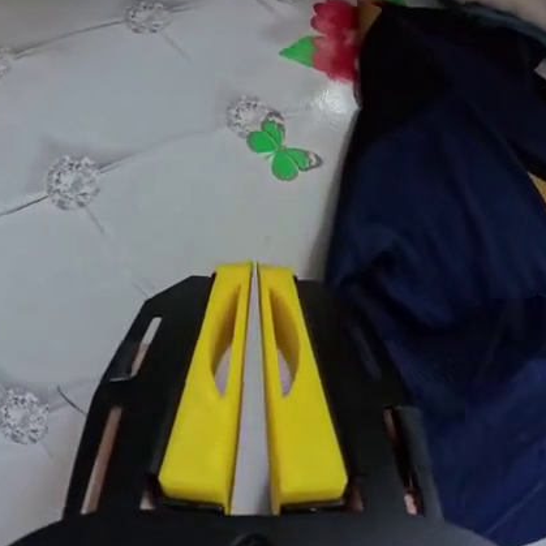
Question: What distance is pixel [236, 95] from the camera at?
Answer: Somewhere near 23 cm.

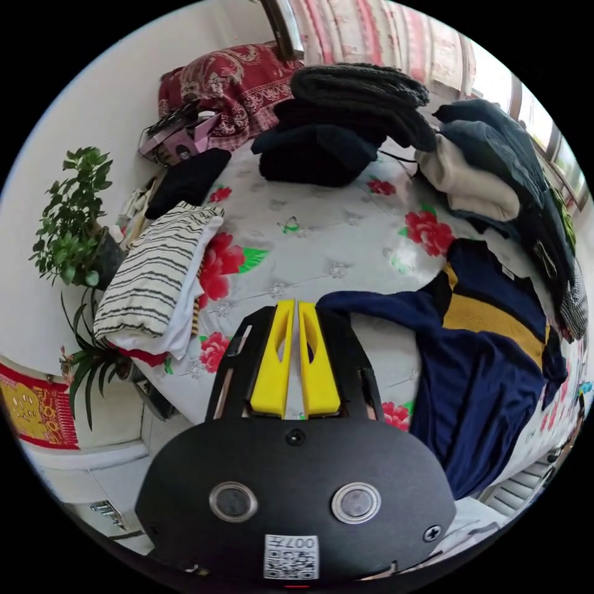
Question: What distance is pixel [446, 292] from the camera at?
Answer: Somewhere near 27 cm.

